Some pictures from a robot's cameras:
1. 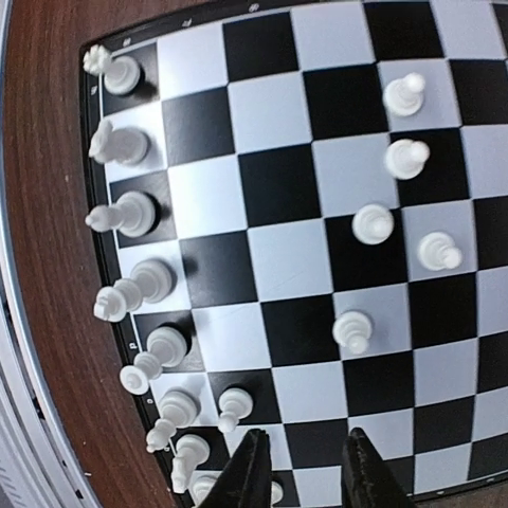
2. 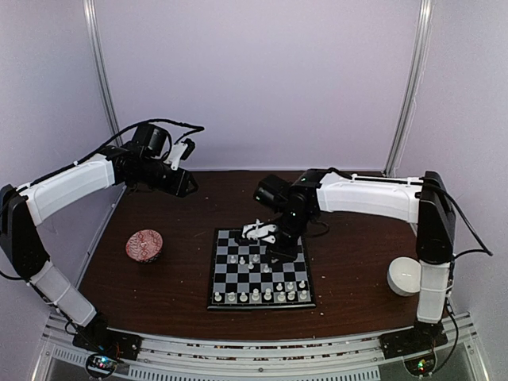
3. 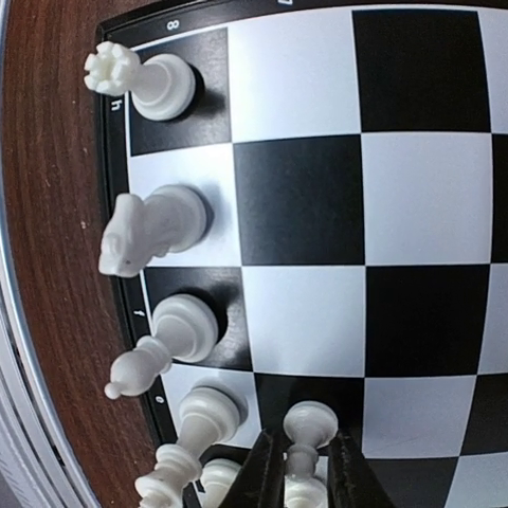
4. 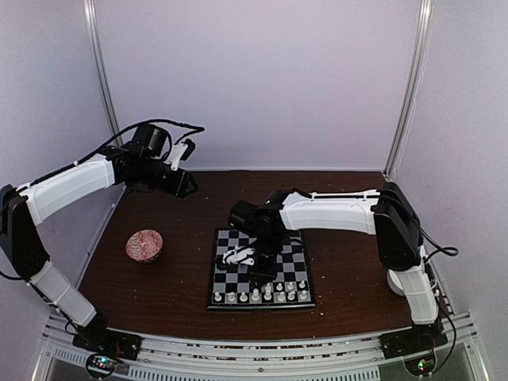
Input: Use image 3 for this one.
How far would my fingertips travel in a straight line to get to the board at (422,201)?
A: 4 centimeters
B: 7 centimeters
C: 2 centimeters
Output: B
